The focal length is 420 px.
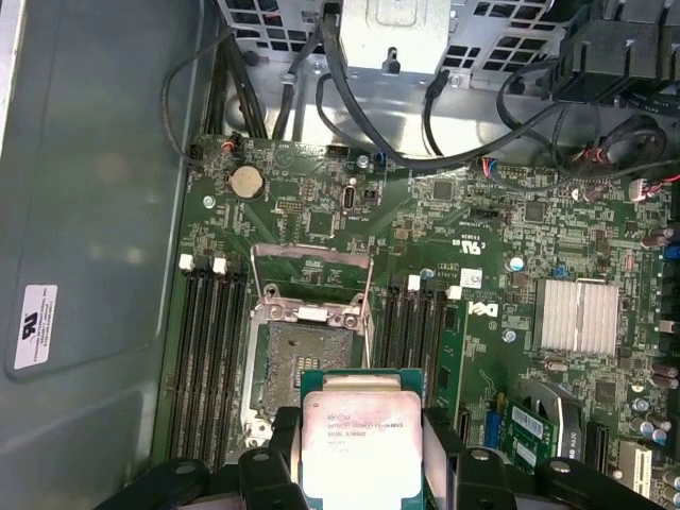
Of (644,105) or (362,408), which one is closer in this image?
(362,408)

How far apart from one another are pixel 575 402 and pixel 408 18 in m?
0.19

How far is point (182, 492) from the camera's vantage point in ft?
0.31

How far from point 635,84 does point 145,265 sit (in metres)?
0.26

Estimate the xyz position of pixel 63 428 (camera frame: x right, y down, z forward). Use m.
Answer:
(-0.117, 0.072, 0.177)

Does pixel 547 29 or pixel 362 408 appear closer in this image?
pixel 362 408

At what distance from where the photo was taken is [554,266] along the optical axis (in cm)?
25.9

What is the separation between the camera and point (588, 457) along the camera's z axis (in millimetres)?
247

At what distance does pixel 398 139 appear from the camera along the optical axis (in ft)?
0.92

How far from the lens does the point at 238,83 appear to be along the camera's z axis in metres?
0.28

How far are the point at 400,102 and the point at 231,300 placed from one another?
0.17 meters

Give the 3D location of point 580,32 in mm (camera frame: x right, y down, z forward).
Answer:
(113, -106, 194)

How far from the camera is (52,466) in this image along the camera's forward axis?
6.85 inches

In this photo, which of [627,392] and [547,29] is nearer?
[547,29]

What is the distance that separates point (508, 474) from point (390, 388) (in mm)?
54

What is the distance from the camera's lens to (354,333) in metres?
0.26

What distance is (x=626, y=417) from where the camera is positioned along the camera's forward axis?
252 millimetres

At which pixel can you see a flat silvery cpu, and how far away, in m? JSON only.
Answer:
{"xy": [359, 440], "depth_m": 0.150}
